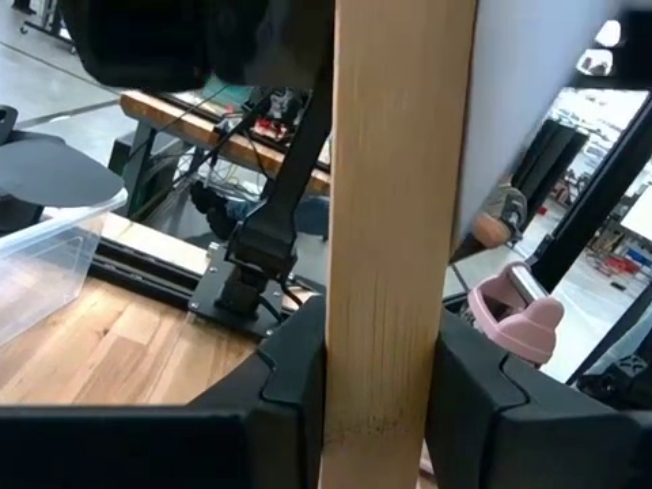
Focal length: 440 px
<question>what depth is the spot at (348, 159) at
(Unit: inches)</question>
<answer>2.9 in</answer>
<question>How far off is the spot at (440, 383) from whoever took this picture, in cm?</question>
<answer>8.0 cm</answer>
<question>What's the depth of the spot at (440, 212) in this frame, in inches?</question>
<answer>3.0 in</answer>
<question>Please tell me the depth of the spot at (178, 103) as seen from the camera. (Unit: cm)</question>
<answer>160.9 cm</answer>
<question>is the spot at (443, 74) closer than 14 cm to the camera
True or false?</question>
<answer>True</answer>
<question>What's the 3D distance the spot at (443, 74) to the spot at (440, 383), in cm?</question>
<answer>5.3 cm</answer>
